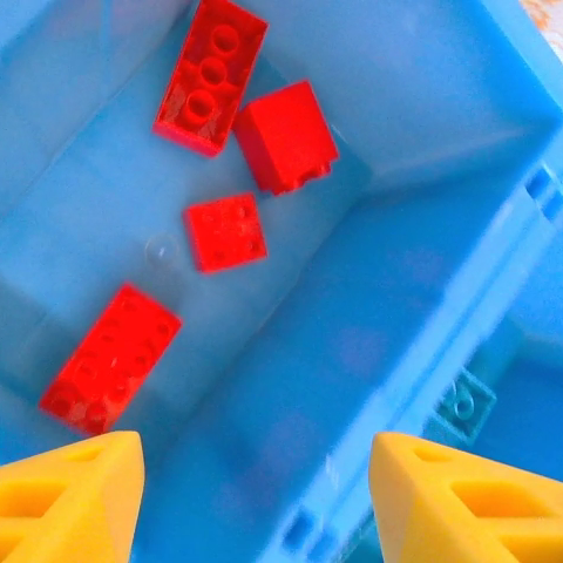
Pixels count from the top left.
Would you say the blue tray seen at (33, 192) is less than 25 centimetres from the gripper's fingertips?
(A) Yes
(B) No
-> A
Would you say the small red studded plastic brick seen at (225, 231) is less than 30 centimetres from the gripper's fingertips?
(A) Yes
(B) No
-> A
